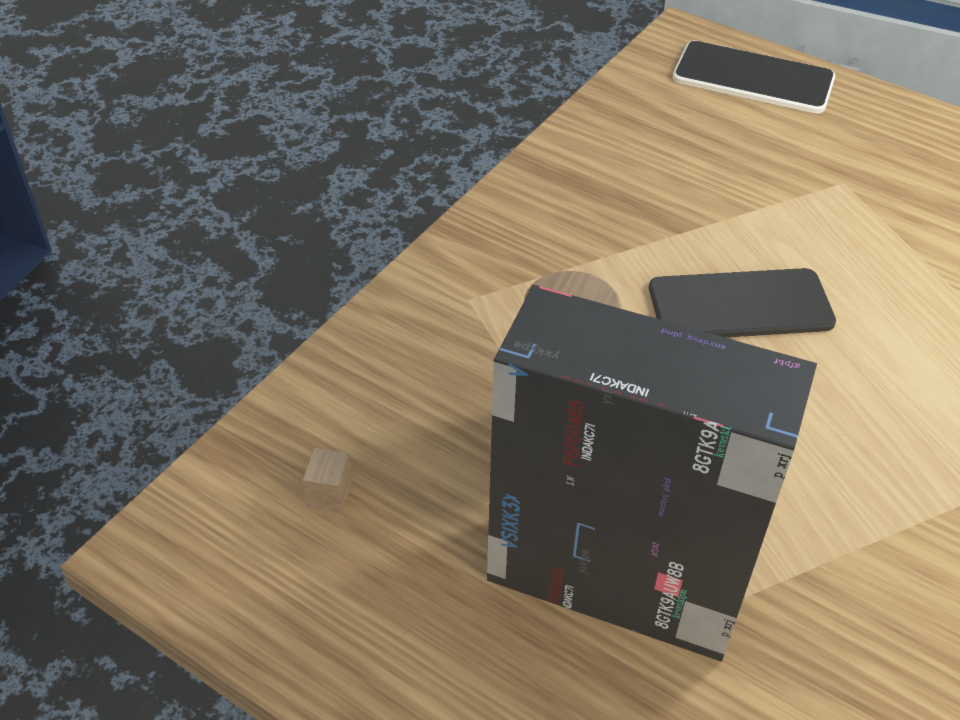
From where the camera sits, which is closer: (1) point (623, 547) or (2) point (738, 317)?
(1) point (623, 547)

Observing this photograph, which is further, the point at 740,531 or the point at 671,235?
the point at 671,235

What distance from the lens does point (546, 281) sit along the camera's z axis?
2.485 feet

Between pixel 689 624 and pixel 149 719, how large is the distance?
0.877 meters

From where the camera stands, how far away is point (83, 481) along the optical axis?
1.600 m

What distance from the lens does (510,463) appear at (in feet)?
2.176

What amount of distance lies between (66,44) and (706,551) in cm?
206.8

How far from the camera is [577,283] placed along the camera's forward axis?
29.79 inches

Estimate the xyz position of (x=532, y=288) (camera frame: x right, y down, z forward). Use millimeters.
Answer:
(29, -39, 640)

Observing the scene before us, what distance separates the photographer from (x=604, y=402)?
59.6 cm

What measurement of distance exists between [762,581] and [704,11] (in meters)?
1.363

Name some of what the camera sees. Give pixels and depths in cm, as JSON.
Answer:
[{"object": "box", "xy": [636, 465], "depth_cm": 62.2}]

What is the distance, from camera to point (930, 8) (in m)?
1.950

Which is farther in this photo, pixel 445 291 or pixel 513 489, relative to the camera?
pixel 445 291

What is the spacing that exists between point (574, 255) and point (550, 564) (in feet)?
1.110

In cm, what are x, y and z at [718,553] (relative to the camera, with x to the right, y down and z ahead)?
(13.3, 10.8, 64.9)

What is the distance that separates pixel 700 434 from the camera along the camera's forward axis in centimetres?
58.6

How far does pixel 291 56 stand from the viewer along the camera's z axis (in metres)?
2.310
